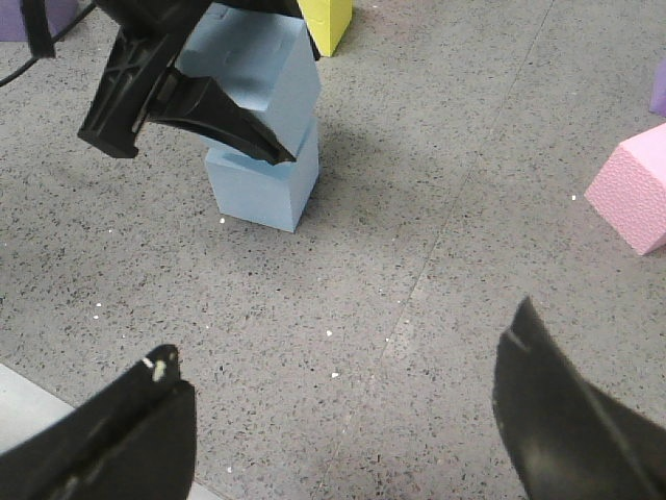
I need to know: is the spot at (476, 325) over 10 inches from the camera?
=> Yes.
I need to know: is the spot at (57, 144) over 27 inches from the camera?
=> No.
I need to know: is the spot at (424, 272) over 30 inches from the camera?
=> No.
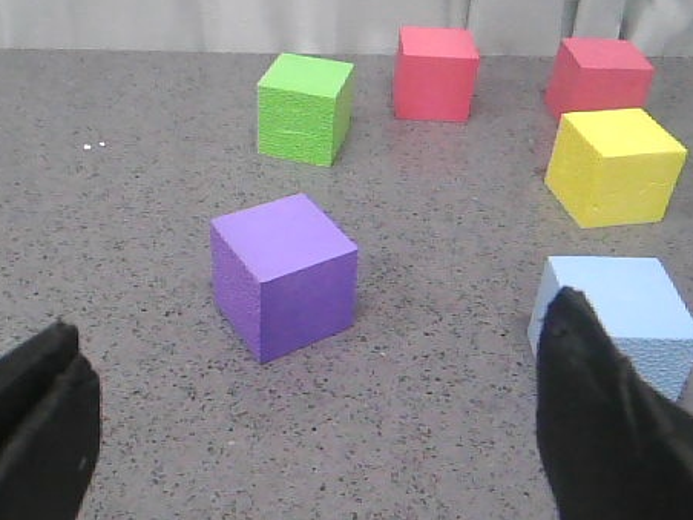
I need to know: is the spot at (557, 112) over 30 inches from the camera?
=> No.
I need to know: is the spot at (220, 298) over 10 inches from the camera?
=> Yes.
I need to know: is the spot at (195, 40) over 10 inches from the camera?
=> Yes.
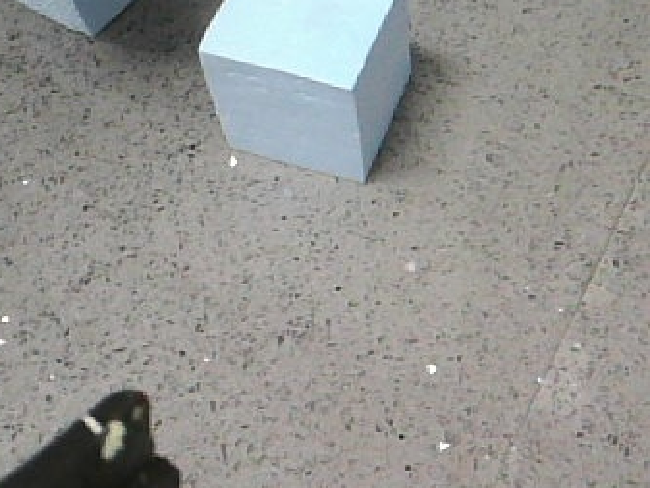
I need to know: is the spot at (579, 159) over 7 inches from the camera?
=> Yes.
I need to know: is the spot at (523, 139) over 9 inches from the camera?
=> Yes.
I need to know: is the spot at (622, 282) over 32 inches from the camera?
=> No.
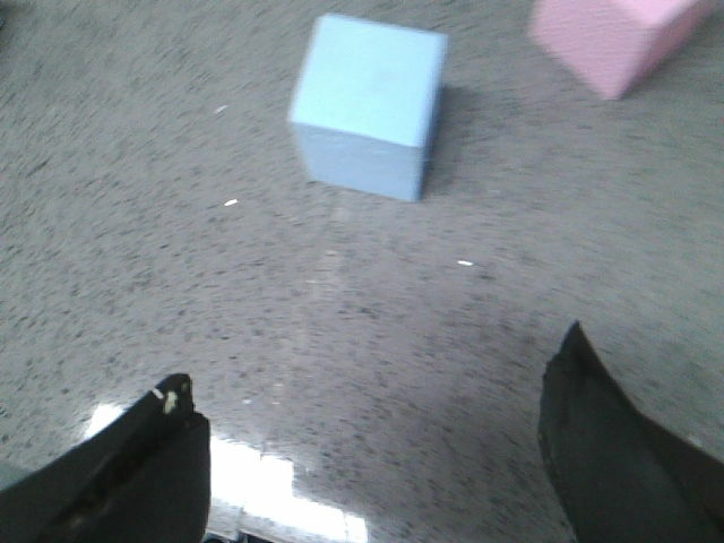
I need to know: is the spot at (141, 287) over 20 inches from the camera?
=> No.
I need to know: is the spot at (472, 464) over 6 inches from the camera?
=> Yes.
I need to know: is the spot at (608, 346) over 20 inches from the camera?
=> No.
